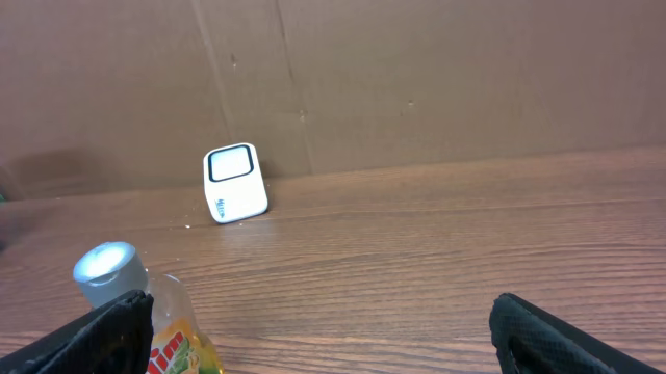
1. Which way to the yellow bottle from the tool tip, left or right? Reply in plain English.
From the hand's current position, the yellow bottle is to the left.
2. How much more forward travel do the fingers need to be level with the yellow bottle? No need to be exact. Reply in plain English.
The remaining forward travel before the fingers are even with the yellow bottle is 7 cm.
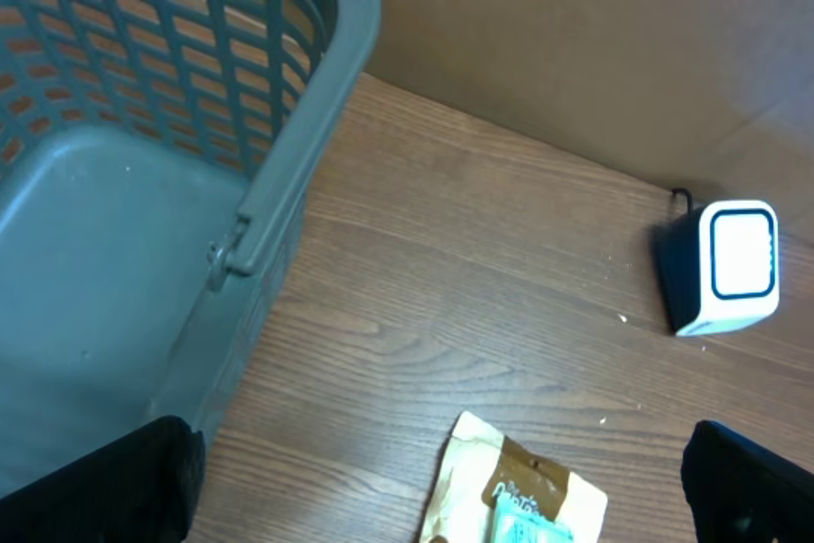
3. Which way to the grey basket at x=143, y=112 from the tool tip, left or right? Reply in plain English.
From the hand's current position, the grey basket is to the left.
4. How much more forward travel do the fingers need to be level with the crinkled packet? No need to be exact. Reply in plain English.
The remaining forward travel before the fingers are even with the crinkled packet is 23 cm.
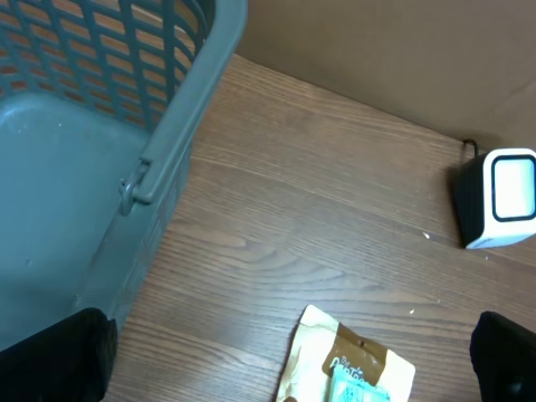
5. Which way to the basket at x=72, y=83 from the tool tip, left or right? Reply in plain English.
From the hand's current position, the basket is to the left.
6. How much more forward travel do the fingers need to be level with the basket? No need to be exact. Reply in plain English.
The remaining forward travel before the fingers are even with the basket is 33 cm.
